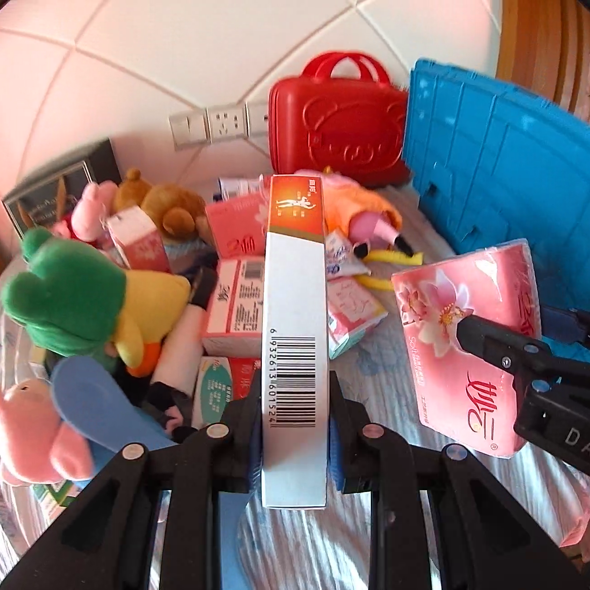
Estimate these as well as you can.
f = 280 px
Of the two, the red case and the brown bear, the farther is the red case.
Comparing how far the barcode and the green frog are from the camera, the farther is the green frog.
